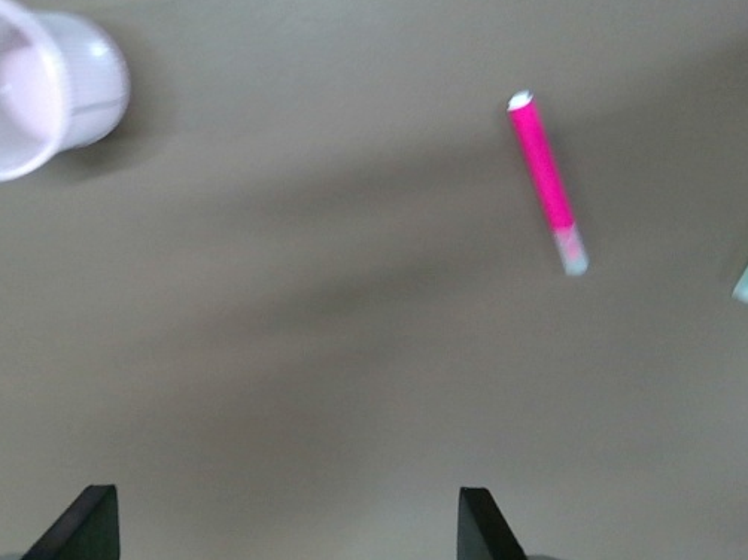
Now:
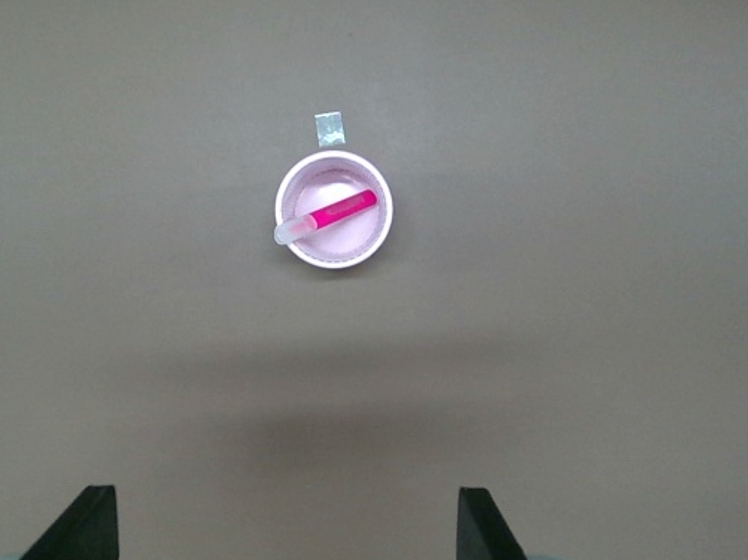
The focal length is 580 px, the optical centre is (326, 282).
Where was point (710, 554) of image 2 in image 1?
[640, 418]
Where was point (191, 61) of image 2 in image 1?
out of view
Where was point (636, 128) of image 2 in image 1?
out of view
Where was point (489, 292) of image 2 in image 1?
[303, 153]
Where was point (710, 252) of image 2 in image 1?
[606, 31]
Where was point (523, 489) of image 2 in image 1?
[403, 387]
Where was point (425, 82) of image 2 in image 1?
out of view
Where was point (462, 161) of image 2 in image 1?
out of view
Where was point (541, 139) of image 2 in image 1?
out of view
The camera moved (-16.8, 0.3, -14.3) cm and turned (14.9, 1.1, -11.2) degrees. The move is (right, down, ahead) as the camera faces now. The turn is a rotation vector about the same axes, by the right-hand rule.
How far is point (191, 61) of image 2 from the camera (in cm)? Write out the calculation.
Match in image 1: out of view, so can't triangulate
Estimated depth ≈ 52.6 cm
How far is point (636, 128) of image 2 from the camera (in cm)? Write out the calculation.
Match in image 1: out of view, so can't triangulate
Estimated depth ≈ 52.1 cm
